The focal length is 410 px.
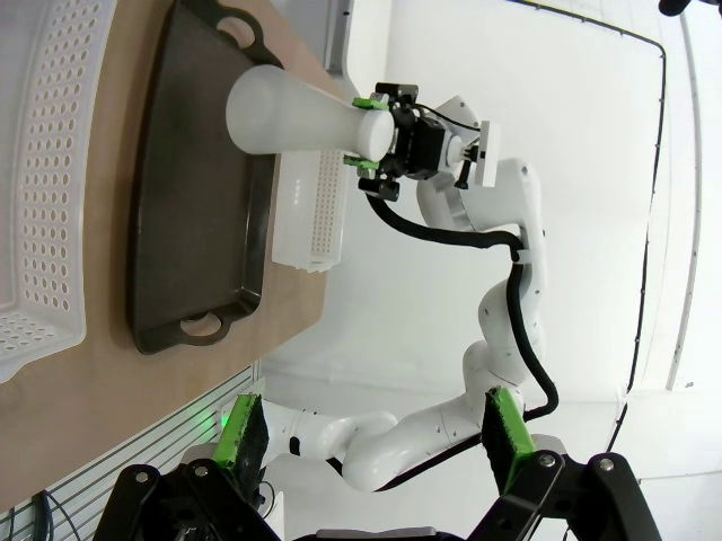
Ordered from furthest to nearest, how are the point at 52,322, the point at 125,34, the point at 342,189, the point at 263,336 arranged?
the point at 342,189 > the point at 263,336 > the point at 125,34 > the point at 52,322

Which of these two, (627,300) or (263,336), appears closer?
(263,336)

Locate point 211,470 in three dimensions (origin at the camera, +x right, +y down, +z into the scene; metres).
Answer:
(-0.040, 0.052, 0.096)

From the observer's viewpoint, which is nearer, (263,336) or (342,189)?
(263,336)

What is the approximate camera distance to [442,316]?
163.2 cm

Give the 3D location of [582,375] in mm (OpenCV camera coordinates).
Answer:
(975, 438, 1573)

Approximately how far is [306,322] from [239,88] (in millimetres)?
621

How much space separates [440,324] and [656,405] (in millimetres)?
1173

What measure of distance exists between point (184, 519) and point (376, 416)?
94.3cm

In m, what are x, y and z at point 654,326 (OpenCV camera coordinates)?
(1.331, 0.227, 1.501)

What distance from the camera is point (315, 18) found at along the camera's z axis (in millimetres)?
1016

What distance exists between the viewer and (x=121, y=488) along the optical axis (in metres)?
0.09

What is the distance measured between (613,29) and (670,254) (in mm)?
1049

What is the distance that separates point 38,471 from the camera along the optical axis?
0.781ft

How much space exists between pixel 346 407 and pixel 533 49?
1742 mm

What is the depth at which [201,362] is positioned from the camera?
512 mm

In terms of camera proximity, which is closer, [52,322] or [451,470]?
[52,322]

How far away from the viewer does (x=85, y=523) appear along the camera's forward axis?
1.346 ft

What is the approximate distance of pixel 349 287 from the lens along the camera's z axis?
1655mm

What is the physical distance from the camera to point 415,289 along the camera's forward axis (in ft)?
5.33

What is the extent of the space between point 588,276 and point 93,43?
1.75 meters

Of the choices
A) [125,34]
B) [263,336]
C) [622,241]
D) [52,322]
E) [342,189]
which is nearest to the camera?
[52,322]

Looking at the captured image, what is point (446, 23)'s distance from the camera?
4.743ft
